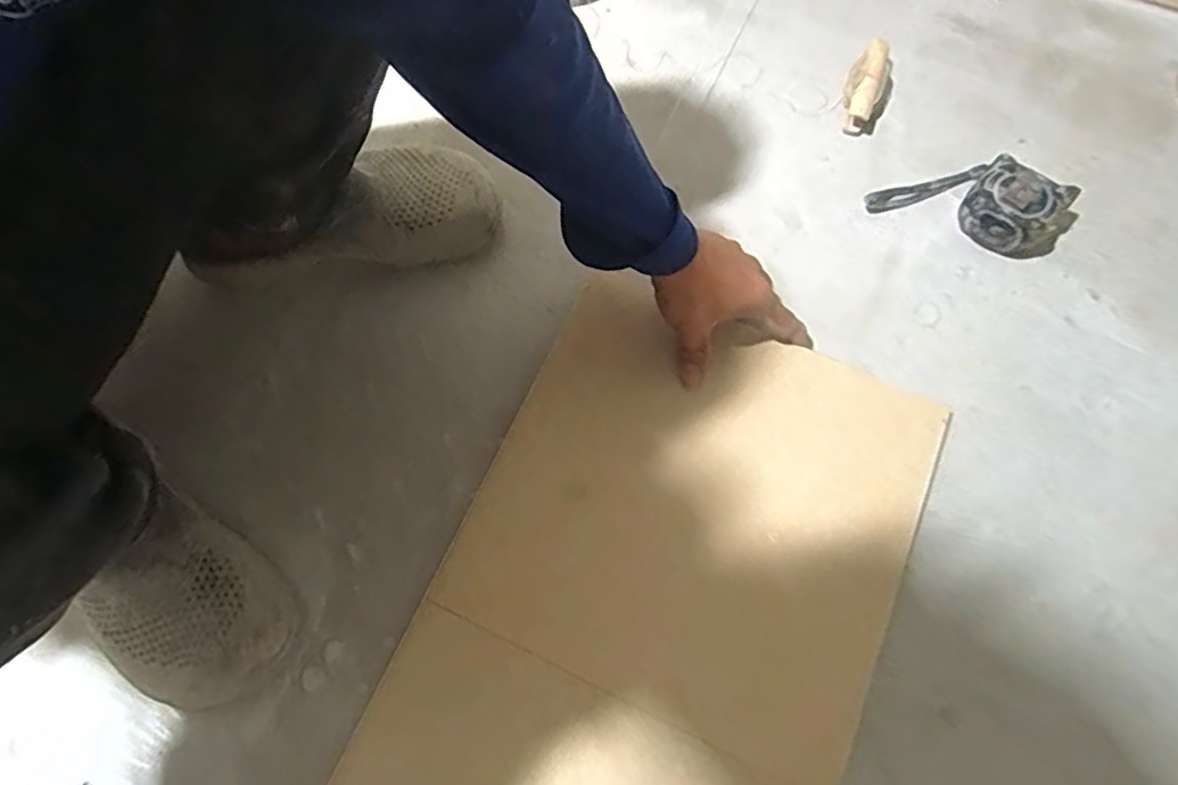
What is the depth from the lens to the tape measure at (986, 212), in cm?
55.3
